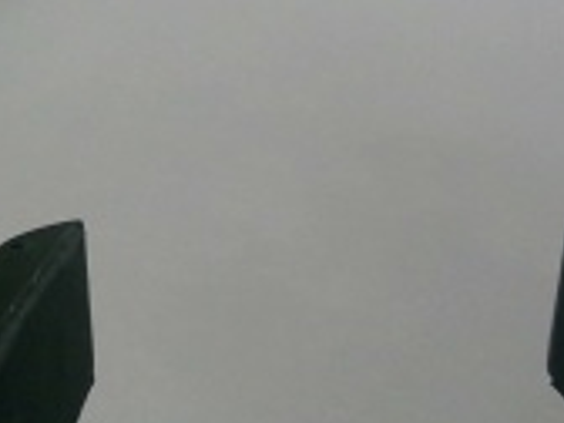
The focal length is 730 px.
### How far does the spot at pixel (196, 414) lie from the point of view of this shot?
19.9 centimetres.

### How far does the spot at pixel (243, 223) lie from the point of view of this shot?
23.5 centimetres.

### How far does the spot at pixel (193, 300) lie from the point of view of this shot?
22.2 centimetres.

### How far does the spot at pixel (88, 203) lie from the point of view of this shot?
25.4 centimetres.

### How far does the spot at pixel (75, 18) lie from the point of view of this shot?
32.0 centimetres.

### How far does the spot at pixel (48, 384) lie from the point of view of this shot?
8.3 centimetres.

